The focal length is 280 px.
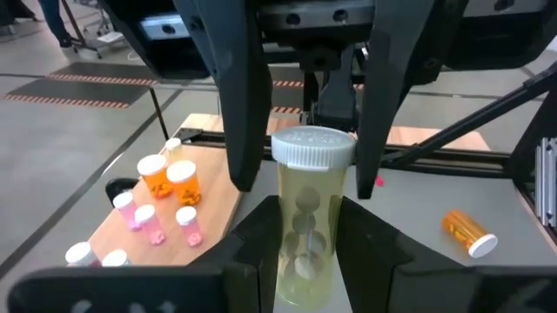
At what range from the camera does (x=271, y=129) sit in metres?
0.737

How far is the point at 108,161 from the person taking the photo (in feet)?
6.471

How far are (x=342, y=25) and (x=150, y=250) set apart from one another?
0.413 meters

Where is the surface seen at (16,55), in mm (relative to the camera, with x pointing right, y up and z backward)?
(-3476, 1364, -3664)

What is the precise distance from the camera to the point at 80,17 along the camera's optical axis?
406.5 cm

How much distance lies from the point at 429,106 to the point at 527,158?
2109mm

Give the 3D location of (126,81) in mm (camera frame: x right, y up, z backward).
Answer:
(-1656, 835, -2999)

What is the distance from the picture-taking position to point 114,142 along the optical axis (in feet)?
7.048

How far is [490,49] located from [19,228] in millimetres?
2137

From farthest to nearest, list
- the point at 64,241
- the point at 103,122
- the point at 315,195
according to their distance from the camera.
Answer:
the point at 103,122, the point at 64,241, the point at 315,195

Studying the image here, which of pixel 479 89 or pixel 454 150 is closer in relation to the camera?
pixel 454 150

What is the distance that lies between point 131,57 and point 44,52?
1.293 meters

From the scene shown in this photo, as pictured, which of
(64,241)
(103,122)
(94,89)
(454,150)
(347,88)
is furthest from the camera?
(94,89)

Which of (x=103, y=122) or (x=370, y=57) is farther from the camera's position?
(x=103, y=122)

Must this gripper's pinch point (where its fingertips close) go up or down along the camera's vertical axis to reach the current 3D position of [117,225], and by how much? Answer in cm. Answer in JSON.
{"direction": "down", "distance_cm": 8.7}

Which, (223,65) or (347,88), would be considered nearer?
(223,65)

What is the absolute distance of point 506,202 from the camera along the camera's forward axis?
0.518 m

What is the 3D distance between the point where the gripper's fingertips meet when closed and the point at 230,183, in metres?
0.425

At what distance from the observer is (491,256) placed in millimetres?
436

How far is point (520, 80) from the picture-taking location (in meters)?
2.777

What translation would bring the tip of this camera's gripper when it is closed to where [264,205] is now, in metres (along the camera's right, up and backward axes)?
(-0.016, 0.003, 0.014)

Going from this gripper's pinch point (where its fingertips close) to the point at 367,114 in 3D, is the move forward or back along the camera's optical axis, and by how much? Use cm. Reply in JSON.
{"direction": "back", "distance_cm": 2.0}

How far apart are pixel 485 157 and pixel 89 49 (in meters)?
4.548

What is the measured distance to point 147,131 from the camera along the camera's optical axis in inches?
88.75

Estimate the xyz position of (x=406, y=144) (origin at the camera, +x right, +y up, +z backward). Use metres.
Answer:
(0.298, 0.034, -0.665)

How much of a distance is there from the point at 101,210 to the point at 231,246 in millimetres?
1889

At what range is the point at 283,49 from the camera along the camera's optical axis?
0.130m
